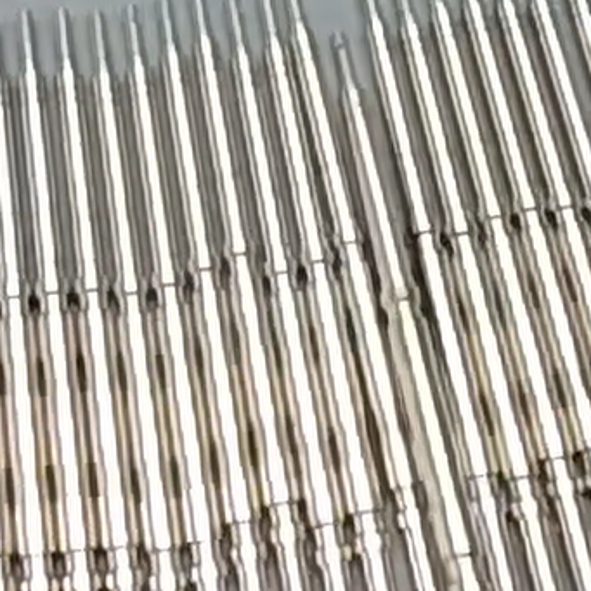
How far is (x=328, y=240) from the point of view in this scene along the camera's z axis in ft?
1.11

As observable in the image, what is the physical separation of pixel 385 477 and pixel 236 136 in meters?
0.10

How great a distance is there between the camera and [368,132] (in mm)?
350

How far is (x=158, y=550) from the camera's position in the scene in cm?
30.9

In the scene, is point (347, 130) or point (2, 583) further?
point (347, 130)

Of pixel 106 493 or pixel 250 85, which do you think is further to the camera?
pixel 250 85

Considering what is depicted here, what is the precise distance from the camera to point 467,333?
1.087ft

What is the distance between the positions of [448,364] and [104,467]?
0.09 metres

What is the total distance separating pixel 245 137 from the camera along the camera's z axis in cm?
34.6

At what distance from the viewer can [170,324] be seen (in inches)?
12.90

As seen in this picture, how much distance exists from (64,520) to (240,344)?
0.06m

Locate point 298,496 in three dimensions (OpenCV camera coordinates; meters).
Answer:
(0.001, 0.049, 0.315)

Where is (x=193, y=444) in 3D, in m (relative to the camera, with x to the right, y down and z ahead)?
(-0.026, 0.037, 0.317)

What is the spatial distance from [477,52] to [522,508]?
131 millimetres

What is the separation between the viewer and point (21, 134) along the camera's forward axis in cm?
34.5

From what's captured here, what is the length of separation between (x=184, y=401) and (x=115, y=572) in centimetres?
4.5

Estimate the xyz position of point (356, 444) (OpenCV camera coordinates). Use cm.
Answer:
(1.5, 3.7, 32.0)

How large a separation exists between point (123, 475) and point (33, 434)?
25mm

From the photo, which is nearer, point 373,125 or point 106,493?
point 106,493

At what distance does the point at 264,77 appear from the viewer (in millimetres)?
355

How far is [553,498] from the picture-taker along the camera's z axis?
31.8 cm
